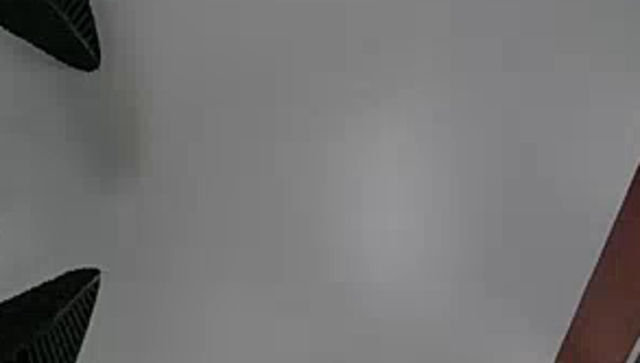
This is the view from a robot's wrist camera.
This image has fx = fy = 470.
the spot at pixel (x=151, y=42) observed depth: 7 inches
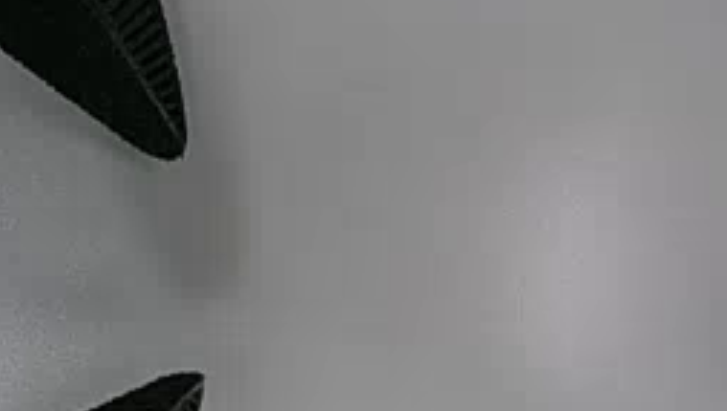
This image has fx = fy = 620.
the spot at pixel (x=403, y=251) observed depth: 9 inches
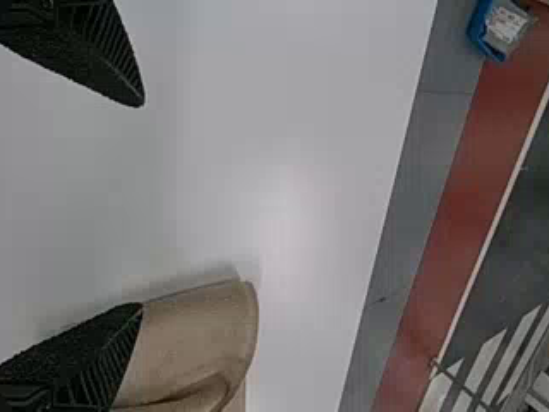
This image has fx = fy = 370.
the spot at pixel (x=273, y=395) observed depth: 20 inches
